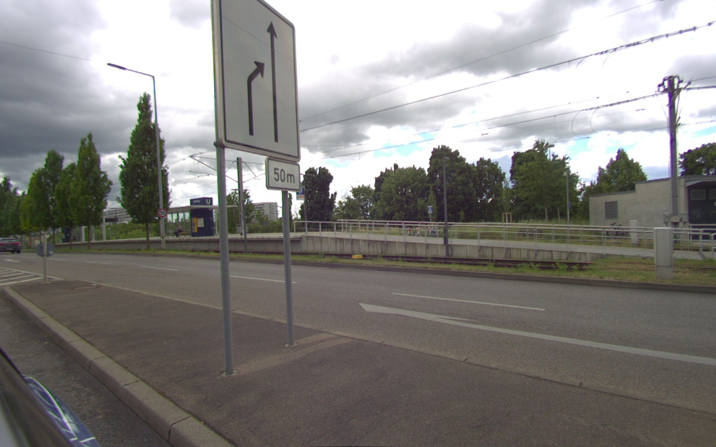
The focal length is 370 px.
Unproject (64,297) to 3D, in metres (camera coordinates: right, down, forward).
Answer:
(-5.92, 1.51, 7.64)

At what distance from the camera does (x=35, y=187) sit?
42.2 metres

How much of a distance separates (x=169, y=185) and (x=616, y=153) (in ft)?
148

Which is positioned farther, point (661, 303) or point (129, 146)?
point (129, 146)

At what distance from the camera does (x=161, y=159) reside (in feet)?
88.4

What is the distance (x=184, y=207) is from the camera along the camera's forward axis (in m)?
32.7

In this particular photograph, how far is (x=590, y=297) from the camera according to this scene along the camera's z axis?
7252mm

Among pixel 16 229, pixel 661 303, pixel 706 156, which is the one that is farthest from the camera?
pixel 16 229

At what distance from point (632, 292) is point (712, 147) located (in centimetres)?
4784

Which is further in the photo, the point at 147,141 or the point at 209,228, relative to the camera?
the point at 209,228

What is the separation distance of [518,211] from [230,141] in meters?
40.3

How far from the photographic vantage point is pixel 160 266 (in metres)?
15.9

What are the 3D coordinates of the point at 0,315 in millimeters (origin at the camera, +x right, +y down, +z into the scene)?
(-6356, 1643, 6714)

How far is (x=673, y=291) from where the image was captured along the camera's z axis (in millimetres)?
7730

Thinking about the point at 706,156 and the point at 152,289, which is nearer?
the point at 152,289

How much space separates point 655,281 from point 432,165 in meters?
37.7

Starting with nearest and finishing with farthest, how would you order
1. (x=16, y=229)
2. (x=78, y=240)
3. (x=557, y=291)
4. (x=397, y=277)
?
(x=557, y=291), (x=397, y=277), (x=16, y=229), (x=78, y=240)

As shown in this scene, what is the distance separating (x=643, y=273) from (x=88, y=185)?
38.6m

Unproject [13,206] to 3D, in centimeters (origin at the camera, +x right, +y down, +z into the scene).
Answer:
(-4567, -207, 5015)

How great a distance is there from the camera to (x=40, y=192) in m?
38.0

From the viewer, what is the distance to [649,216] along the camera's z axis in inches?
987

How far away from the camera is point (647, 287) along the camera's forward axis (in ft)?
26.4

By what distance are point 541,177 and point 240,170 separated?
24477mm
